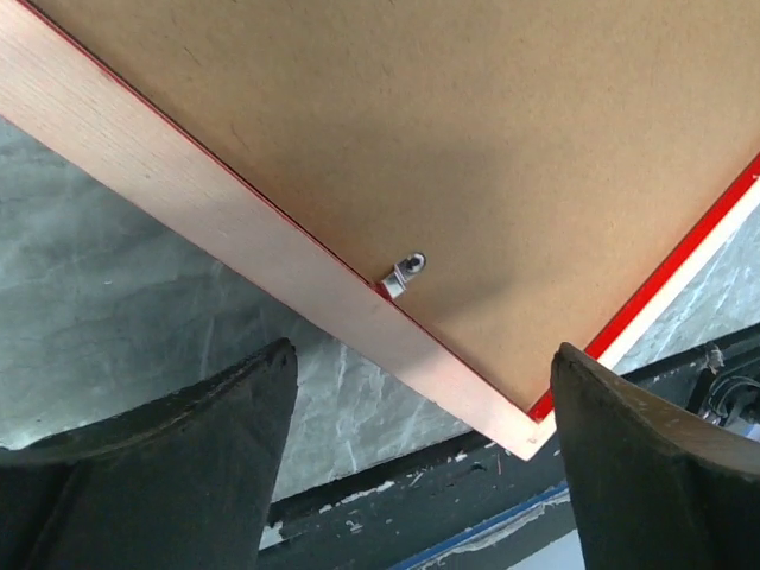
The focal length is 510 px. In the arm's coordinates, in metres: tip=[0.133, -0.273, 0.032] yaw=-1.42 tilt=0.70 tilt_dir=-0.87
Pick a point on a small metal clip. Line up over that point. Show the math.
Small metal clip: at (409, 267)
Spot straight below the gripper: (408, 334)
Gap right in the picture ≈ 0.005 m
Gap up in the picture ≈ 0.019 m
Picture right, in the arm's axes = (cos(yaw), sin(yaw)) = (cos(-1.42), sin(-1.42)) = (0.150, -0.989)
Picture up, in the arm's axes = (-sin(yaw), cos(yaw)) = (0.989, 0.150)
Move = gap right * picture right + gap up * picture up = 0.005 * (0.150, -0.989) + 0.019 * (0.989, 0.150) = (0.020, -0.002) m
Target = tip + move = (0.133, -0.273) + (0.020, -0.002) = (0.153, -0.275) m
Distance to move = sqrt(0.020^2 + (-0.002)^2) = 0.02010 m
Lined up to begin with (within 0.02 m)? 0.02010 >= 0.02, so no
